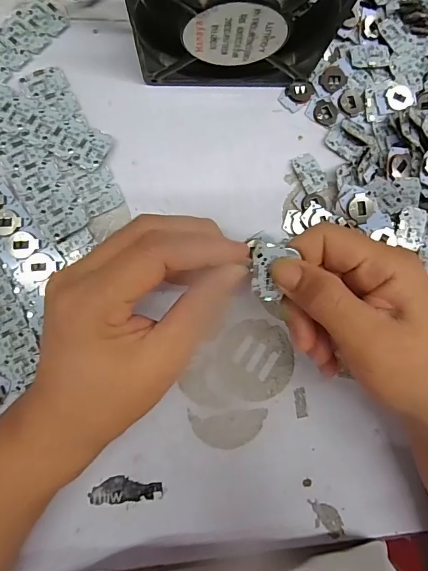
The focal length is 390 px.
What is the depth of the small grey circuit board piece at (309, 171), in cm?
28.6
